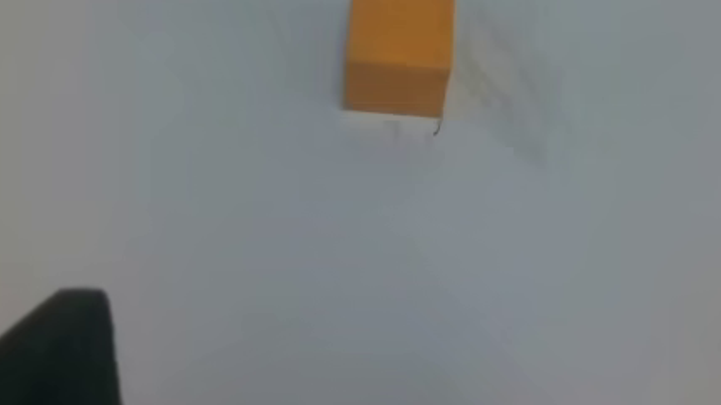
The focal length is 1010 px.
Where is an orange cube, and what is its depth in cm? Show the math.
Pixel: (400, 37)
Edge pixels: (348, 42), (452, 49)
Size in pixels = √((452 − 348)² + (49 − 42)²) = 104 px
Actual size ≈ 3.7 cm
Distance = focal length × actual size ÷ size in pixels = 1010 × 3.7 ÷ 104 = 35.9 cm
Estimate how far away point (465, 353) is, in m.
0.352
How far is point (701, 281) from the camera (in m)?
0.369
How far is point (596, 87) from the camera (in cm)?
40.9
